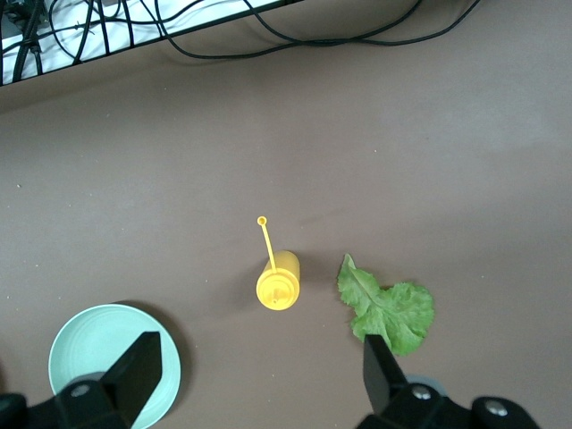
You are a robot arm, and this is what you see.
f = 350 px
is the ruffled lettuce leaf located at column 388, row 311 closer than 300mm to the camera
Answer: no
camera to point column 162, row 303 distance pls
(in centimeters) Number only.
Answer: 52.7
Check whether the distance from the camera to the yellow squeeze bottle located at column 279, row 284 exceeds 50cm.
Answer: no
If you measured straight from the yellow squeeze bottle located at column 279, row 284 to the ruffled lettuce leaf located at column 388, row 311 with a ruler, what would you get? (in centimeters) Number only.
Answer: 21.8
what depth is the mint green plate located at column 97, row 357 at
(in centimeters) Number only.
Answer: 52.8
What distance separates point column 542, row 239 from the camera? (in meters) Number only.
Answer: 0.501
